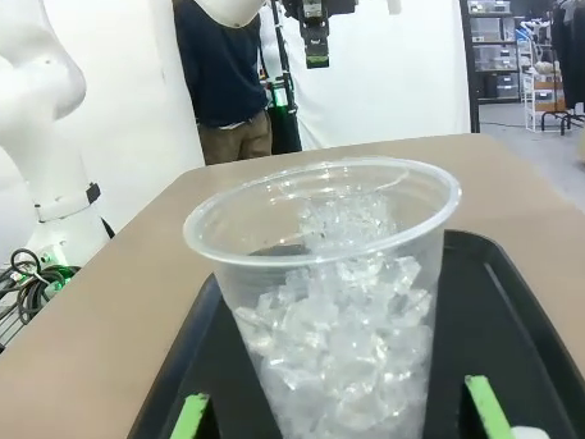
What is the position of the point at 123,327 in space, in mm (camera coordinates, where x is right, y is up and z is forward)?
(-145, -91, 374)

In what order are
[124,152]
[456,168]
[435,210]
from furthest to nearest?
[124,152], [456,168], [435,210]

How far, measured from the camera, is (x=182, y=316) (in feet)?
1.218

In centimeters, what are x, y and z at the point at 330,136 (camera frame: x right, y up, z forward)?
(20.6, 45.1, 249.0)

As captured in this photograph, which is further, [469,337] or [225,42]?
[225,42]

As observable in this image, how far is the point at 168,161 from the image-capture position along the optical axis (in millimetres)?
1875

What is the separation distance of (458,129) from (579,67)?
209.3cm

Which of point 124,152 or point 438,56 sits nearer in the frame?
point 124,152

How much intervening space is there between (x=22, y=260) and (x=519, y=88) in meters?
5.622

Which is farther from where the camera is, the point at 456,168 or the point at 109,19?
the point at 109,19

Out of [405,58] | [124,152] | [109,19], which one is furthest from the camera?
[405,58]

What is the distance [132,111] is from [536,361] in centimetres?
182.4

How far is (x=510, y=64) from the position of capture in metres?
4.935

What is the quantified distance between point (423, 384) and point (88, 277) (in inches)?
17.08

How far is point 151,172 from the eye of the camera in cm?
189.2

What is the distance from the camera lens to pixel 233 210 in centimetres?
17.1

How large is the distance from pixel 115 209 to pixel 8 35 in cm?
140.7

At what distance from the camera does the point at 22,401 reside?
0.959 ft

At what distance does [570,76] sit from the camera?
3.521 metres

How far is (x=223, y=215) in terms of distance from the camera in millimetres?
166

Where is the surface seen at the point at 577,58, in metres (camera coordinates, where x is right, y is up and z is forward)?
(2.441, 1.426, 3.335)

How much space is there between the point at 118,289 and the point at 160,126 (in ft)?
4.887

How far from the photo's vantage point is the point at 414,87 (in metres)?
2.284
